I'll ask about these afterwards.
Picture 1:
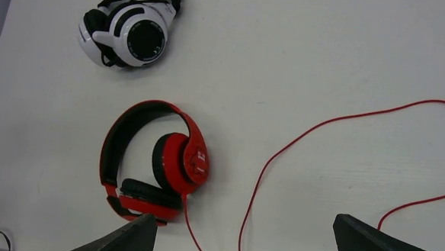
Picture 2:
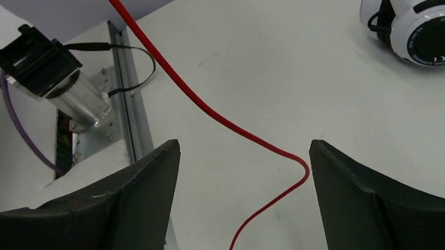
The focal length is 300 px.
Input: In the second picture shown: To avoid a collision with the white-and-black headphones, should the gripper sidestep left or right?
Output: left
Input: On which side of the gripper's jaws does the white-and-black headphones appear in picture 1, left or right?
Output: left
